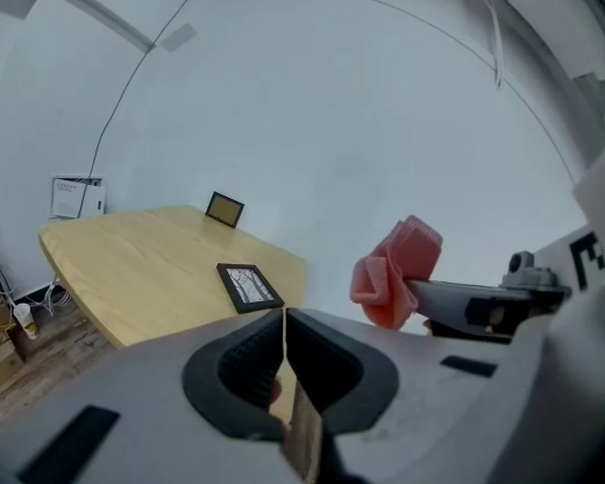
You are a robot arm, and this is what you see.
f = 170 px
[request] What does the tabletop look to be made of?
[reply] Light wood or wood-look laminate
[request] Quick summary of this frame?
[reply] A wrist camera looks past dark gripper fingers at a light table with two dark-framed items, with a bunched pink cloth held by another gripper on the right.
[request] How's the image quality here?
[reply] Wide-angle distortion, a bit soft, blurry close up
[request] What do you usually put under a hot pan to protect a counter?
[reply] A trivet or heat-proof mat
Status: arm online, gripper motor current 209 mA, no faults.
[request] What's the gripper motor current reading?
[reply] The gripper motor current is 209 mA.
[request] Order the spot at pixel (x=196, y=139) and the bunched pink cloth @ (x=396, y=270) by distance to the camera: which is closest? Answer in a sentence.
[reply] Between the spot at pixel (x=196, y=139) and the bunched pink cloth @ (x=396, y=270), the one that comes first in depth is the bunched pink cloth @ (x=396, y=270).
